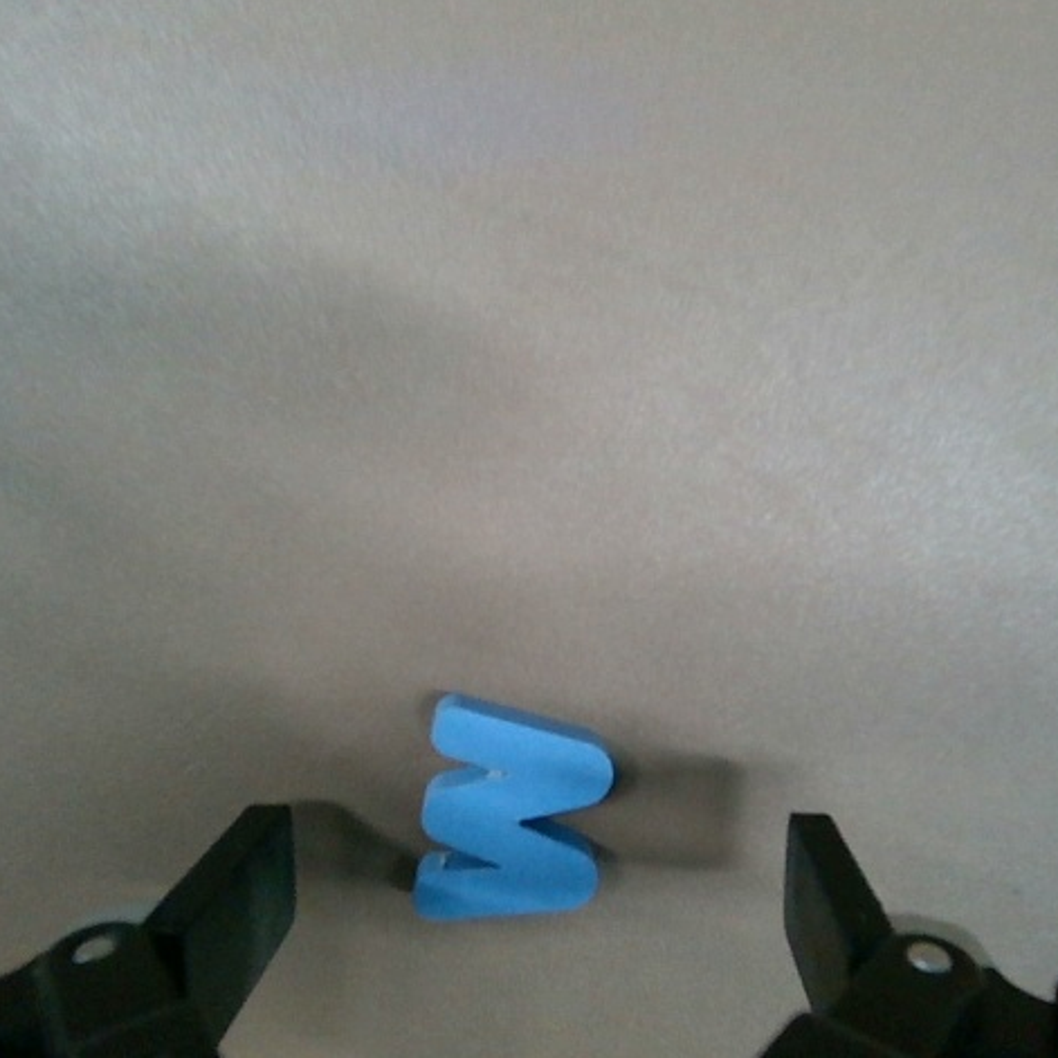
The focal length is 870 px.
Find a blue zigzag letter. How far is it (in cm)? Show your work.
Pixel: (535, 767)
Edge pixels: (503, 916), (527, 713)
Apparent size = sqrt((527 - 503)**2 + (916 - 713)**2) = 204 px
Physical size ~ 3.6 cm
Depth = focal length * physical size / apparent size = 870 * 3.6 / 204 = 15.4 cm
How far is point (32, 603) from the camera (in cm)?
14.2
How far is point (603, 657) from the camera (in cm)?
15.3
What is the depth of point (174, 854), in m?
0.15
